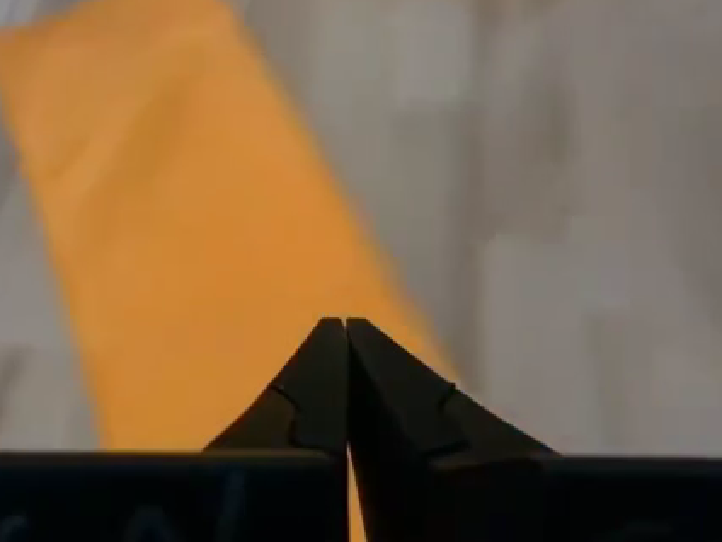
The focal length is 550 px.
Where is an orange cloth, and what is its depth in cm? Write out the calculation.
Location: (213, 249)
Edge pixels: (50, 247), (321, 162)
Size in the image = sqrt((321 - 50)^2 + (247 - 162)^2) = 284 px
Physical size ≈ 14.6 cm
Depth = focal length * physical size / size in the image = 550 * 14.6 / 284 = 28.3 cm
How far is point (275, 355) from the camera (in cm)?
24.8
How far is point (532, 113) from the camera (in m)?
0.290
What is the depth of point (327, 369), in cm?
8.1
